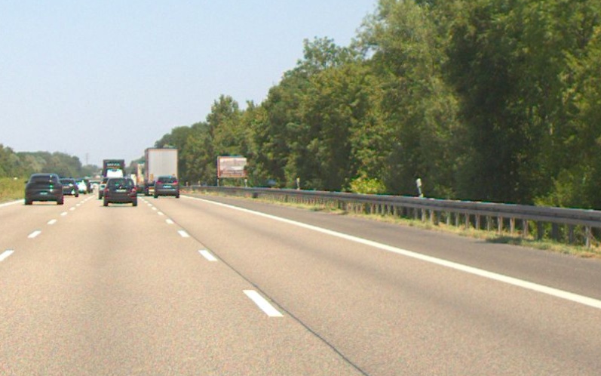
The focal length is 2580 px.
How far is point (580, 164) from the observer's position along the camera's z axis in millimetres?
73845

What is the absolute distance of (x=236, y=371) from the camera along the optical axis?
63.7 ft

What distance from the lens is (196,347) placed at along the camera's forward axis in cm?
2186

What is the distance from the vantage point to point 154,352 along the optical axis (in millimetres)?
21347

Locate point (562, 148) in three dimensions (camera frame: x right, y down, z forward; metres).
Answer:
(7.85, -1.18, 78.43)

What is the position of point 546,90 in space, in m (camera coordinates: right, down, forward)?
(7.58, -2.99, 80.60)

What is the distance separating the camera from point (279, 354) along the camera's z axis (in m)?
21.3

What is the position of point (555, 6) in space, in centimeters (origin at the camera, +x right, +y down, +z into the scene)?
(700, -495, 7160)

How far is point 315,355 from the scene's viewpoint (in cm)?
2123

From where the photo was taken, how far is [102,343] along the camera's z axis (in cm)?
2249

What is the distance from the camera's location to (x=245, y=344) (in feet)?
73.5

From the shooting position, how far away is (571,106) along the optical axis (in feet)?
241
